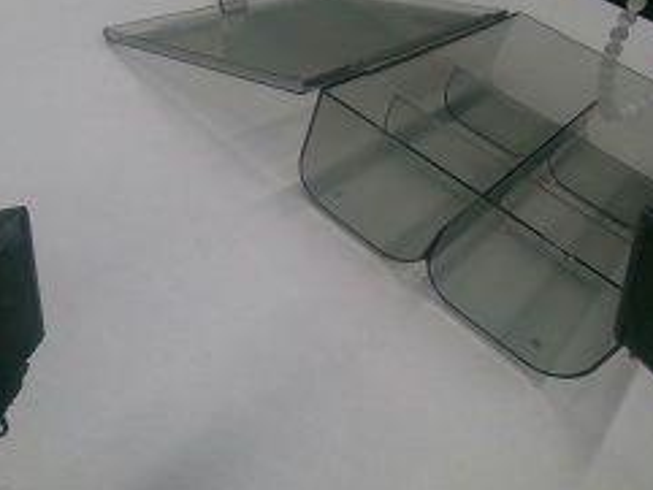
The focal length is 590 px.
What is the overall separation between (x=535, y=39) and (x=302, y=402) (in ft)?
0.82

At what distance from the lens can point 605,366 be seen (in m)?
0.22

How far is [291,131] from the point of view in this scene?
0.26 meters

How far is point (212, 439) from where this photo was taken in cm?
15.0

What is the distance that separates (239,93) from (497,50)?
150 mm

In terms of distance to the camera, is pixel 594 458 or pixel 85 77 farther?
pixel 85 77

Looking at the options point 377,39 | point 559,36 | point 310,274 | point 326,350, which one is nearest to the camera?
point 326,350

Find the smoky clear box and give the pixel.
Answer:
[451, 209]

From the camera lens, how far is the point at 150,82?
0.26 m

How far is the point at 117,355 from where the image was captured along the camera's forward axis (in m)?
0.16

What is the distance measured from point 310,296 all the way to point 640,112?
0.708 ft

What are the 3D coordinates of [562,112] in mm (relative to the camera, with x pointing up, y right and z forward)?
(74, 129, 336)

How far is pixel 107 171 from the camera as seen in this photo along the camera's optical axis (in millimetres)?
207

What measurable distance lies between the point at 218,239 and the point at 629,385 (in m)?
0.15

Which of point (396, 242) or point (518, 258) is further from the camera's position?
point (396, 242)

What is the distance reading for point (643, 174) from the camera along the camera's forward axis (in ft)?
1.07

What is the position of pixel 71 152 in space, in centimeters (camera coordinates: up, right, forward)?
(3.4, -9.5, 20.8)

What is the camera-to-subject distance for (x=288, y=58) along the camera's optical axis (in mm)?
305
